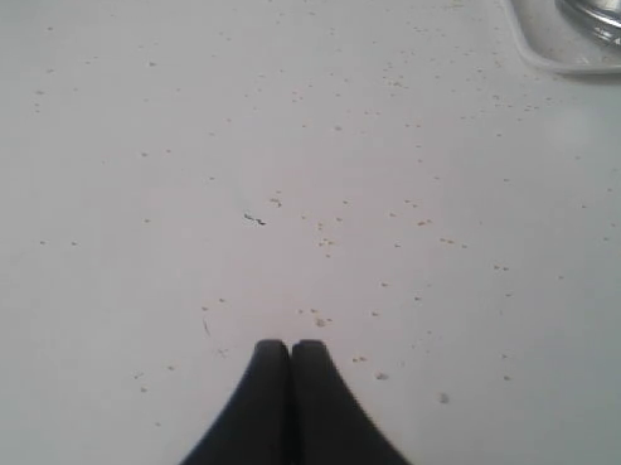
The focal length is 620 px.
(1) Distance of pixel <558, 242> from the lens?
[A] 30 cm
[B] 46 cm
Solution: [A]
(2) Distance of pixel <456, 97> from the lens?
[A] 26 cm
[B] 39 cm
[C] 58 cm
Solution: [B]
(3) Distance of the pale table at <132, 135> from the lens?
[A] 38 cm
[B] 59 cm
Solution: [A]
